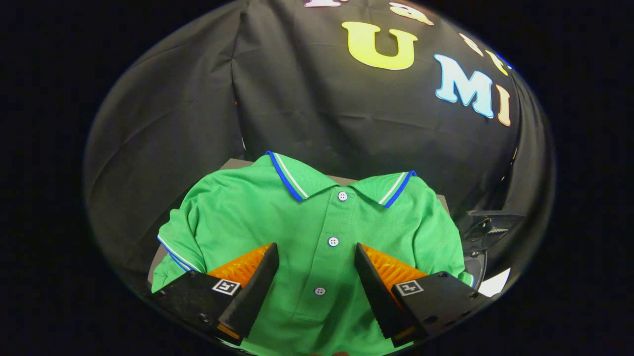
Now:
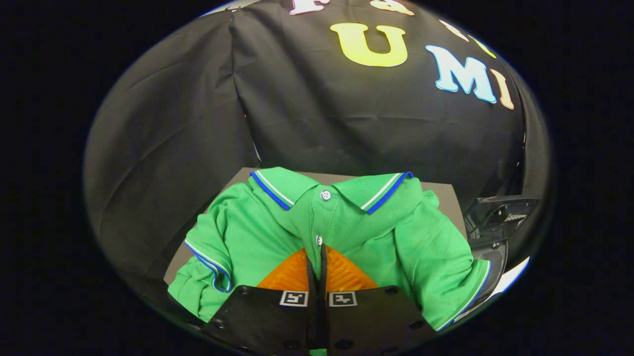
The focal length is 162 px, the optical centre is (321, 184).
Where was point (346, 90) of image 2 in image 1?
[344, 87]
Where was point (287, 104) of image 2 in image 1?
[281, 94]
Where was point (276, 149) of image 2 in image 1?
[263, 139]
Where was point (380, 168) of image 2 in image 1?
[367, 169]
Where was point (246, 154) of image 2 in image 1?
[231, 142]
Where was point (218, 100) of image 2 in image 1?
[212, 84]
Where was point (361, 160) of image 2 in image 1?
[348, 160]
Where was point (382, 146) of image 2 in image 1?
[371, 147]
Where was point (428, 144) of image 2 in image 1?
[417, 149]
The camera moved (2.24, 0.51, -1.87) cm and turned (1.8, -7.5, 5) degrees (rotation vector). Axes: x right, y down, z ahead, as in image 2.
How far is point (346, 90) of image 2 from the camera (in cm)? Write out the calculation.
In image 1: (344, 87)
Lens distortion: too large to triangulate
Depth ~ 55.4 cm
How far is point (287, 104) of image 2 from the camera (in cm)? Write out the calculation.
In image 1: (281, 94)
Lens distortion: too large to triangulate
Depth ~ 61.0 cm
